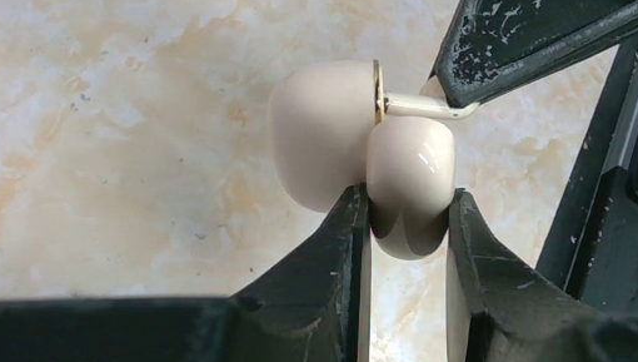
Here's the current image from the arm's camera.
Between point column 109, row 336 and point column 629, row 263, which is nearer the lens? point column 109, row 336
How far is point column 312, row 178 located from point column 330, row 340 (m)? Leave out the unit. 0.073
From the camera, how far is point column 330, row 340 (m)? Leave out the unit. 0.076
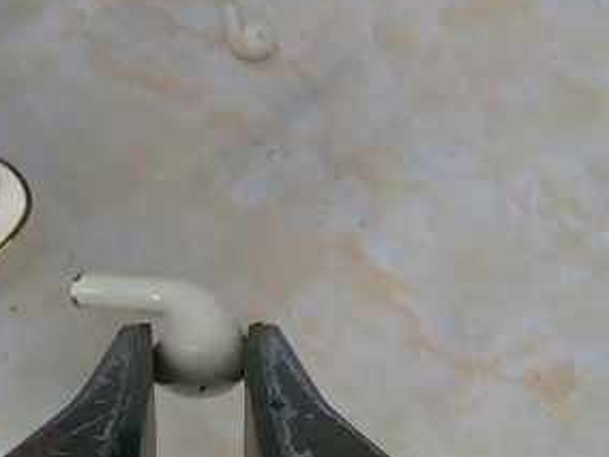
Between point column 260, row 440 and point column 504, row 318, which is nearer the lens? point column 260, row 440
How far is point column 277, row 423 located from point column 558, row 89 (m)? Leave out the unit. 0.337
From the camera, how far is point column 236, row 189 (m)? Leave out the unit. 0.366
